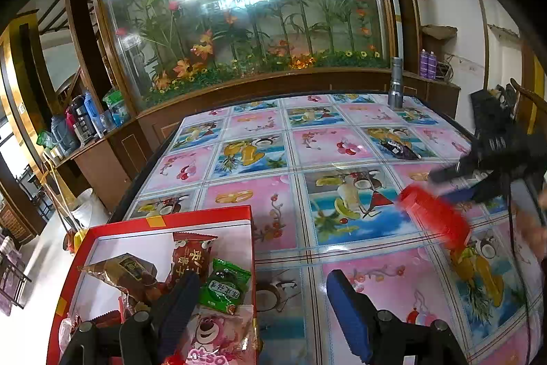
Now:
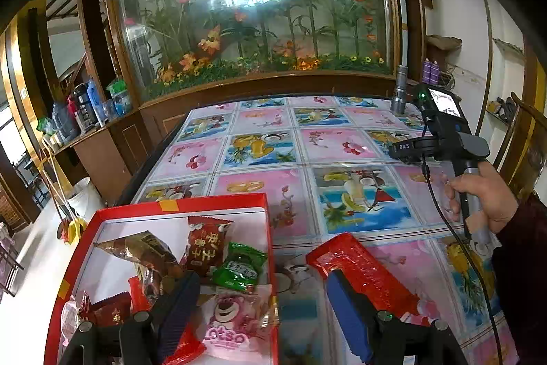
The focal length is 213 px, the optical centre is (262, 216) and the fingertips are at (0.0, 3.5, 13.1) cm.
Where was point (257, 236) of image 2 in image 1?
[243, 251]
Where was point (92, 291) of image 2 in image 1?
[87, 308]
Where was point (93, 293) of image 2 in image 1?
[88, 310]
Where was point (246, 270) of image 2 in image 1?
[228, 290]
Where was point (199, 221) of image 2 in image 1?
[183, 238]
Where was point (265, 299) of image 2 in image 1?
[249, 320]
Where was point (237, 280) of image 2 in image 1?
[219, 300]
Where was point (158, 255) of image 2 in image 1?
[134, 279]
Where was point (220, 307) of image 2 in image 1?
[201, 328]
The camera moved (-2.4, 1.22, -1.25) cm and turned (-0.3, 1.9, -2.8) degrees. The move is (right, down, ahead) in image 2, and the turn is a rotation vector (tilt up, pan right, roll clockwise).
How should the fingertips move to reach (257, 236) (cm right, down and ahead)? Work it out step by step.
In image 1: (243, 251)
Lens distortion: small
Corrected for the turn = (243, 251) rotated by (0.3, -1.9, 2.8) degrees = (234, 249)
Disparity in x = 234 − 257 = -23 px
Pixels from centre = 234 − 262 = -28 px
Depth = (focal length × move right − pixels from centre × move ahead) ÷ disparity = (213 × (-2.4) − (-28) × (-1.25)) ÷ (-23) = (-511.2 − 35) ÷ (-23) = -546.2 ÷ (-23) = 23.7 cm
Right of the camera = (x − centre x) × depth ÷ focal length = (257 − 262) × 23.7 ÷ 213 = -0.6 cm
Down from the camera = (y − centre y) × depth ÷ focal length = (236 − 216) × 23.7 ÷ 213 = 2.2 cm
Offset = (right, down, depth) − fingertips = (-0.6, 2.2, 23.7) − (0.0, 3.5, 13.1) = (-0.6, -1.3, 10.6) cm
Between the fingers? no
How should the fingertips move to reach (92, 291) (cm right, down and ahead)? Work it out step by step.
In image 1: (87, 308)
Lens distortion: too large to triangulate
Depth by eye ≈ 18.9 cm
Right of the camera ≈ -21.2 cm
Down from the camera ≈ 9.3 cm
Offset = (right, down, depth) − fingertips = (-21.2, 9.3, 18.9) − (0.0, 3.5, 13.1) = (-21.2, 5.8, 5.8) cm
Between the fingers? no
